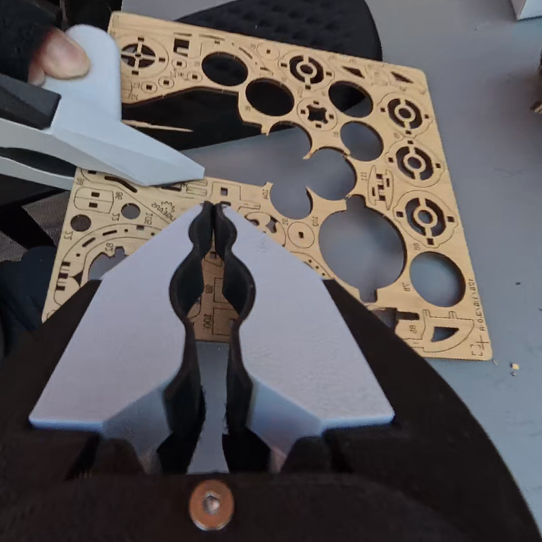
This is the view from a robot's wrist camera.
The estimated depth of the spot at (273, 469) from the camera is 171 millimeters.
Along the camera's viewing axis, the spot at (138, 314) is 83 millimeters out.
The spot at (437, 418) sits 72 millimeters from the camera.
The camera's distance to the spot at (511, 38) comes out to 245 millimeters.
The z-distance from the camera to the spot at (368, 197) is 185 millimeters.
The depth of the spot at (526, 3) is 236 millimeters.
